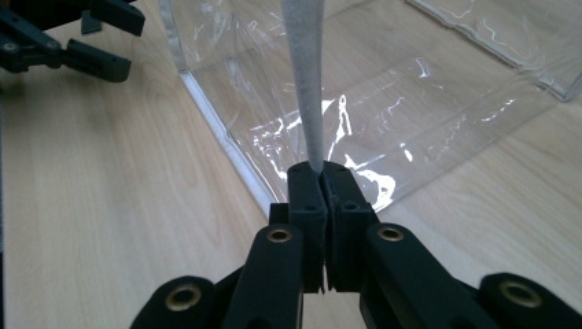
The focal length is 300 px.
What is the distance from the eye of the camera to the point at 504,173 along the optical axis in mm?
199

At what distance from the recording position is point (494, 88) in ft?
0.783

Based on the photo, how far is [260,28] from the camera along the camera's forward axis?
29.7 cm

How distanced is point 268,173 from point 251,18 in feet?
0.615

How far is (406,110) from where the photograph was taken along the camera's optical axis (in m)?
0.231

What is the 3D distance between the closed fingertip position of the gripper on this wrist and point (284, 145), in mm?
111

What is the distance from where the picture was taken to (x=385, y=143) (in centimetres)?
21.7

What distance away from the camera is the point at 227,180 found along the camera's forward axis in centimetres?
20.9

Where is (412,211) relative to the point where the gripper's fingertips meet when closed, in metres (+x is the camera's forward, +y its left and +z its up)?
(0.076, -0.069, -0.021)

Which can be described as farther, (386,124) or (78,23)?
(78,23)

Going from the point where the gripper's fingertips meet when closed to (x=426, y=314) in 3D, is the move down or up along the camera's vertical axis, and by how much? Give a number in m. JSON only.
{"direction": "down", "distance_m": 0.016}

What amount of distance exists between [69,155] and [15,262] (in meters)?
0.081

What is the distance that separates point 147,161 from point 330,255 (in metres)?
0.186

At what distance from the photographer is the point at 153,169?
0.219 meters

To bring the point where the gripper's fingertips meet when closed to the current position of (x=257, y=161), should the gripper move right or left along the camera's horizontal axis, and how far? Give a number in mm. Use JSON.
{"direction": "left", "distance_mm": 32}

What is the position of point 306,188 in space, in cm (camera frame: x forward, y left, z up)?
(9.1, -0.5, -0.7)

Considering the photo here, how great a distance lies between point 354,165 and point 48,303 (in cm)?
20.6

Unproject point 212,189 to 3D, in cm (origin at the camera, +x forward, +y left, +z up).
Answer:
(20.6, 5.4, -1.7)

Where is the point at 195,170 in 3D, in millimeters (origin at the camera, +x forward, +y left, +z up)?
(215, 68, -4)

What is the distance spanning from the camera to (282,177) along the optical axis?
207mm

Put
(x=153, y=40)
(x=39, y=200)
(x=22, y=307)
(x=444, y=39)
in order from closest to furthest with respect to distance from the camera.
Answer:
(x=22, y=307)
(x=39, y=200)
(x=444, y=39)
(x=153, y=40)

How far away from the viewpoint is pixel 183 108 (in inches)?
9.80

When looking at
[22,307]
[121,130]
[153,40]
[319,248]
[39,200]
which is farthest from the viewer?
[153,40]

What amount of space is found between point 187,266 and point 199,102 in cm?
13.6

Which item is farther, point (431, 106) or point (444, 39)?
point (444, 39)

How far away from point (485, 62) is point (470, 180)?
0.407 ft

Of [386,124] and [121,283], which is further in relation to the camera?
[386,124]
